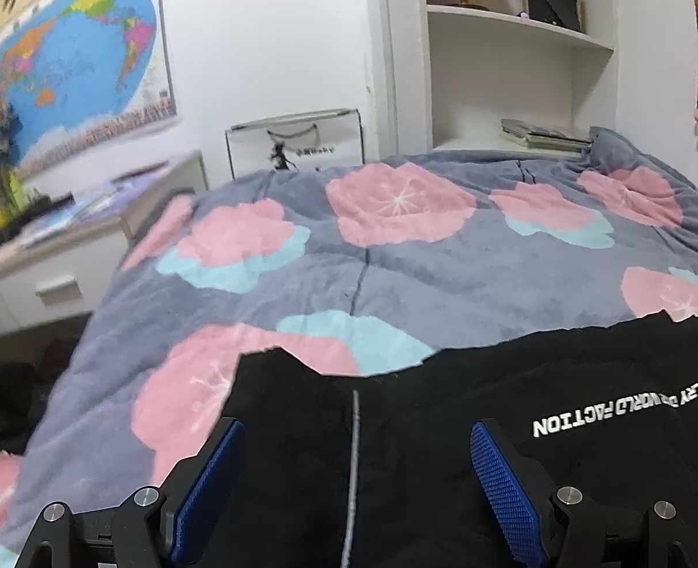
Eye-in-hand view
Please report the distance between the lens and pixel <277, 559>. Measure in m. It's 0.134 metres away.
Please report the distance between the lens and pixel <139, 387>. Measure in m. It's 0.321 metres away.
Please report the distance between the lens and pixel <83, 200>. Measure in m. It's 0.772 metres away.
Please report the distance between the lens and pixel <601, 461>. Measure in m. It's 0.132 metres away.
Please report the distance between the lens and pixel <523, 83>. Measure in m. It's 0.881 metres away.
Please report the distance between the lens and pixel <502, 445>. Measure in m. It's 0.092 metres away.
